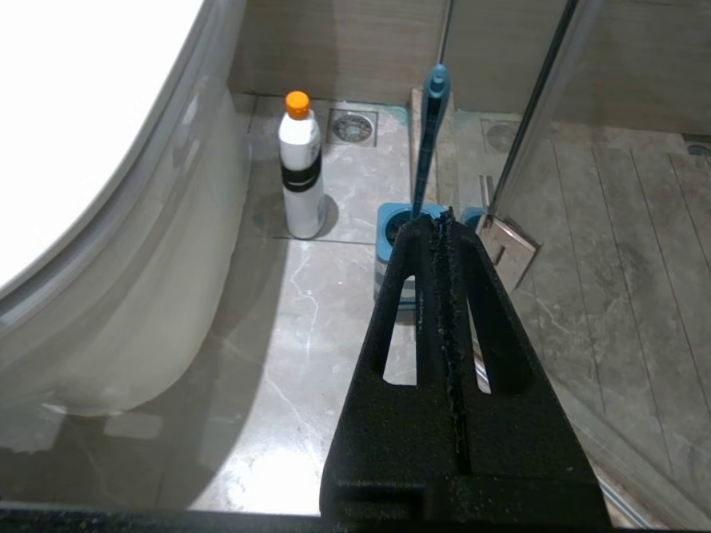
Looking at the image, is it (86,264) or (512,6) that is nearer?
(86,264)

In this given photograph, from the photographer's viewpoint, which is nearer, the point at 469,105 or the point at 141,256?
the point at 141,256

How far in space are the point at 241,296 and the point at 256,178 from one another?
0.775 feet

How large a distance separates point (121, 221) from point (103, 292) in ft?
0.203

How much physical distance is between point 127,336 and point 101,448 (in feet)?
0.743

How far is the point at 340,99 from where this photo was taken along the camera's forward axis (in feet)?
3.234

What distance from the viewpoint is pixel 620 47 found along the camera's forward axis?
326 mm

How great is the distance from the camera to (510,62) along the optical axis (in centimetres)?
85.5

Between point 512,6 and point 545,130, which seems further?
point 512,6

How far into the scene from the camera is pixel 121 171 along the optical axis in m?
0.389

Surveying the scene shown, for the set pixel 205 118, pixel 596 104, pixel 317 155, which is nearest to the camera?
pixel 596 104

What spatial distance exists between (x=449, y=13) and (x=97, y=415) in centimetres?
78.6

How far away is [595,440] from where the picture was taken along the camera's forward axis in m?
0.650

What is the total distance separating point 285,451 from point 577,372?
411mm

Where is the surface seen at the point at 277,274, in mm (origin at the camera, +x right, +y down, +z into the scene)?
(-119, 11, 810)

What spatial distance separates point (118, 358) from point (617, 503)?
0.598 m

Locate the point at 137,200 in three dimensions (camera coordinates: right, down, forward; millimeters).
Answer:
(-171, -52, 414)

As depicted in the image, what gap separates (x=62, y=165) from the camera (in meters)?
0.401

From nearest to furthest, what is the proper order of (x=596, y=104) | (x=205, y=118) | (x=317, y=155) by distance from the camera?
(x=596, y=104), (x=205, y=118), (x=317, y=155)

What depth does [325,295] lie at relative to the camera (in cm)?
79.0

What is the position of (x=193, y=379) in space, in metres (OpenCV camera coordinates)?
(-0.224, 0.157, 0.728)

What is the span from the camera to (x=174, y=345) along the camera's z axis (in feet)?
2.310

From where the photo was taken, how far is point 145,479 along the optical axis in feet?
2.192
